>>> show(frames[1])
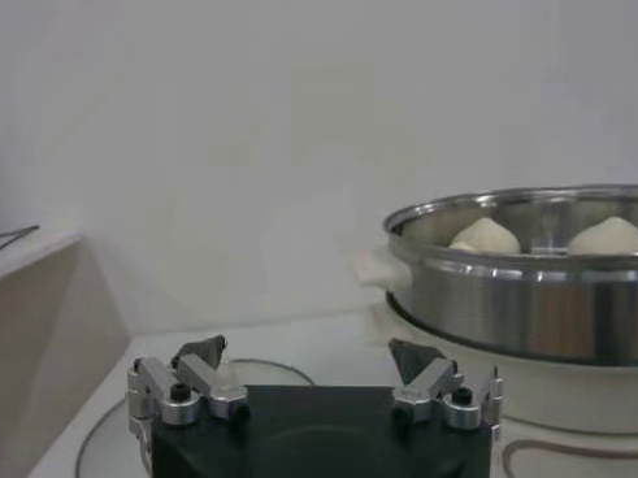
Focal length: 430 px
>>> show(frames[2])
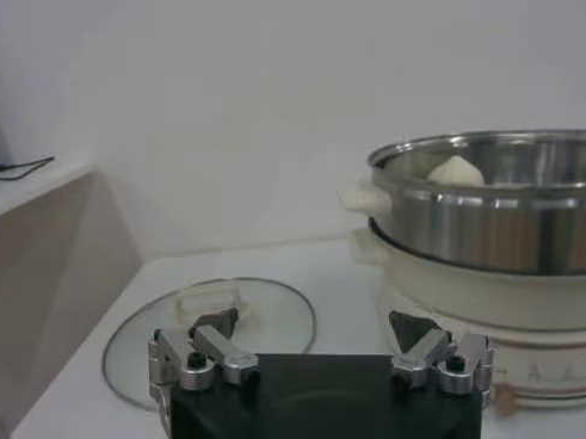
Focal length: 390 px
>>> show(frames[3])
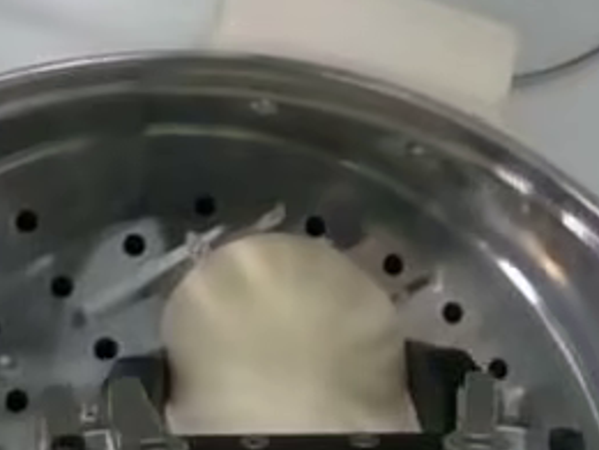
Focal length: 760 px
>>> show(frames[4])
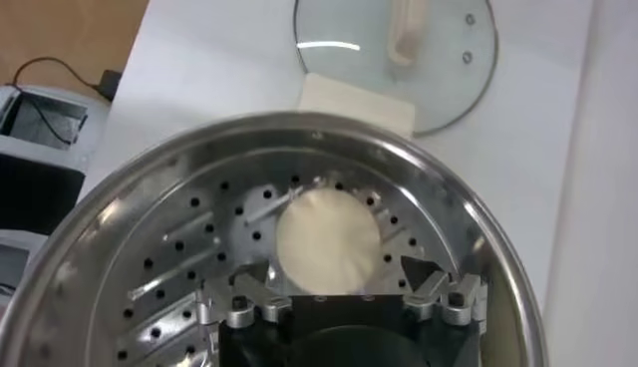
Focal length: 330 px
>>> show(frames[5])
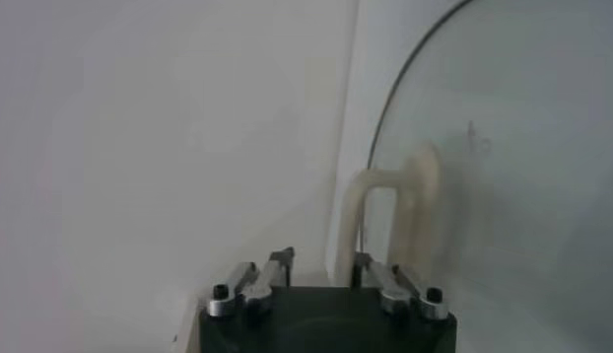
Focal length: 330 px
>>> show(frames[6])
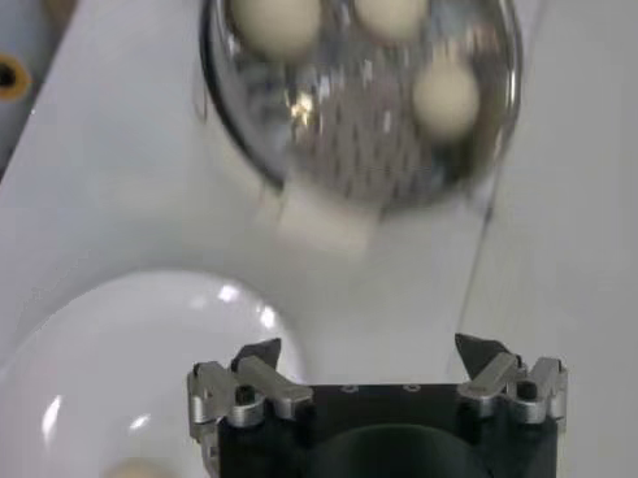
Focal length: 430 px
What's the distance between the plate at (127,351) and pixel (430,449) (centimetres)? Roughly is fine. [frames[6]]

Approx. 42 cm

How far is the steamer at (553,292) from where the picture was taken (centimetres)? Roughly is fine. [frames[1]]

Approx. 29 cm

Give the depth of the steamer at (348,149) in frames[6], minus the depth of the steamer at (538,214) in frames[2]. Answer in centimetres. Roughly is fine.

12 cm

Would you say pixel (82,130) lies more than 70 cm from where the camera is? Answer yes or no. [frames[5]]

No

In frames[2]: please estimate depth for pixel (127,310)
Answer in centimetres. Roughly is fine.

Approx. 62 cm

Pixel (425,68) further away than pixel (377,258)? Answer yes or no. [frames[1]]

Yes

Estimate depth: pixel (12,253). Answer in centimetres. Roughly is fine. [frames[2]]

Approx. 82 cm

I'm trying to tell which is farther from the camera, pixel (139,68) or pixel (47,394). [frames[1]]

Pixel (47,394)

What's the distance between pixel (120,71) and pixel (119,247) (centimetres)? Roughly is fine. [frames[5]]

Approx. 24 cm

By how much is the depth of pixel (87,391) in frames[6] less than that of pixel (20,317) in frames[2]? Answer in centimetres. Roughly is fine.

42 cm

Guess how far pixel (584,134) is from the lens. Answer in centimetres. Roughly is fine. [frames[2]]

Approx. 46 cm

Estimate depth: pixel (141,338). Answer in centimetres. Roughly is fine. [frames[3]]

Approx. 24 cm

